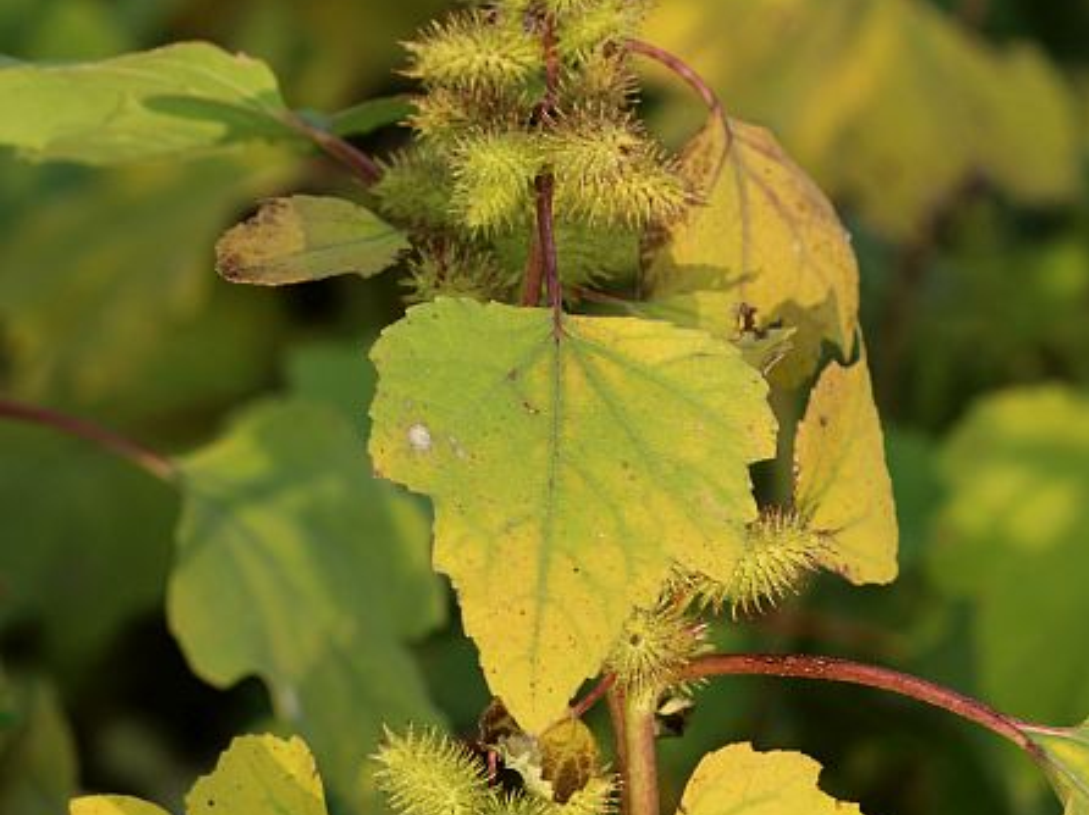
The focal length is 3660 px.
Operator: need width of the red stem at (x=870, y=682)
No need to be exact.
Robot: 3 millimetres.
